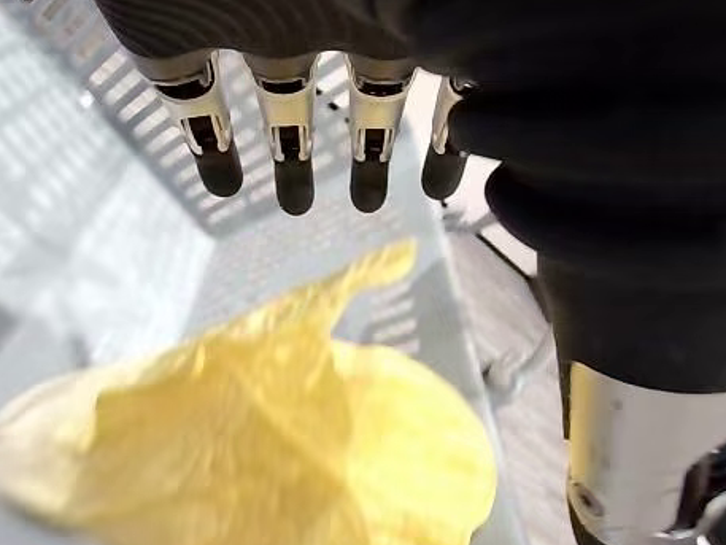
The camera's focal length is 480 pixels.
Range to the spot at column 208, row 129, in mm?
About 140 millimeters.
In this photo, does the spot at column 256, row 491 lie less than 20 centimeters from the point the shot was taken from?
Yes.
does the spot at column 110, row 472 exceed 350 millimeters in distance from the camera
No.
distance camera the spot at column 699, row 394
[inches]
About 2.7 inches.
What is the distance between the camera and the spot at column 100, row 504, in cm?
About 13.7 centimeters.
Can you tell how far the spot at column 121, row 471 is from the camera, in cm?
About 14.4 centimeters.
